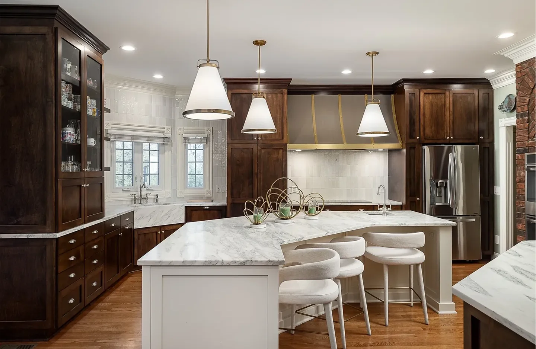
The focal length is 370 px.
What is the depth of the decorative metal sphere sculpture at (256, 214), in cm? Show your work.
Opposite edges: (260, 196), (260, 228)
Real size ~ 27.7 cm
Size in pixels = 228 - 196 = 32 px
Distance = focal length * real size / size in pixels = 370 * 27.7 / 32 = 320.3 cm
